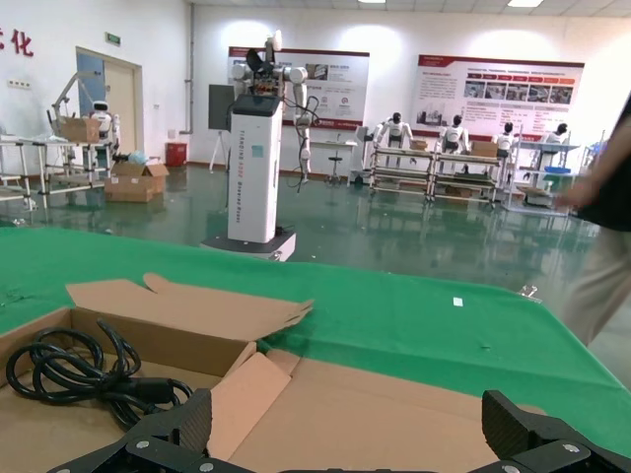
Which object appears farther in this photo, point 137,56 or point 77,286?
point 137,56

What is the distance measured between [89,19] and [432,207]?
5.46 metres

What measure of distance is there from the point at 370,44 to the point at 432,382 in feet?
22.27

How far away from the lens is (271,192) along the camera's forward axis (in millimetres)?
2589

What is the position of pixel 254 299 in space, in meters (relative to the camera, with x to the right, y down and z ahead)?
(-0.106, 0.102, 0.654)

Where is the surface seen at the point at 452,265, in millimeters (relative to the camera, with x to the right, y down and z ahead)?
(1172, 234, 3367)

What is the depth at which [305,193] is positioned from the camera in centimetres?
580.1

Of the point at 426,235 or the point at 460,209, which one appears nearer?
the point at 426,235

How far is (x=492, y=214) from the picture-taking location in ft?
17.61

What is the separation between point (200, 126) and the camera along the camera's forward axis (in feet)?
23.50

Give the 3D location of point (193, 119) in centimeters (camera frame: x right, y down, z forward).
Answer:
(-230.9, -222.2, 717.7)

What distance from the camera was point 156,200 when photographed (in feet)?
16.22

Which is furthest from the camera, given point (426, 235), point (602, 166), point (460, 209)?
point (460, 209)

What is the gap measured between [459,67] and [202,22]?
4.51m

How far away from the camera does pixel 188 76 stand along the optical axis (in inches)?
279.59

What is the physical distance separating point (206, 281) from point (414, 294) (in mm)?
386

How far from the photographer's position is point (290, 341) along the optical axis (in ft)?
1.75

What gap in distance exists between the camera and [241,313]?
0.58 meters

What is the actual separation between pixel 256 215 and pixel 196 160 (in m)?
5.26

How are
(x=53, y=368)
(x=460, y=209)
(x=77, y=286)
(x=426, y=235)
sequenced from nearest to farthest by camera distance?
(x=53, y=368) → (x=77, y=286) → (x=426, y=235) → (x=460, y=209)

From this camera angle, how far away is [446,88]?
6252 millimetres

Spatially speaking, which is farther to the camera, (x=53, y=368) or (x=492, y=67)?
(x=492, y=67)

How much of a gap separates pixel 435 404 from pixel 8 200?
17.633 ft
